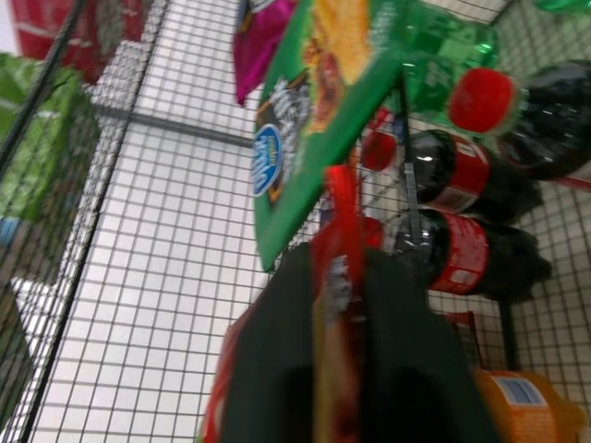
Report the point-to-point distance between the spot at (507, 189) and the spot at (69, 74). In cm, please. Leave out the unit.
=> 31.6
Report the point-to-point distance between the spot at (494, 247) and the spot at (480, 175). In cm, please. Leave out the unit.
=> 5.7
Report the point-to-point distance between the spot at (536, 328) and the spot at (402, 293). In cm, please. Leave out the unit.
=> 29.1
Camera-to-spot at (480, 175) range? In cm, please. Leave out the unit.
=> 27.9
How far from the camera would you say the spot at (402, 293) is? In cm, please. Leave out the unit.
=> 7.1
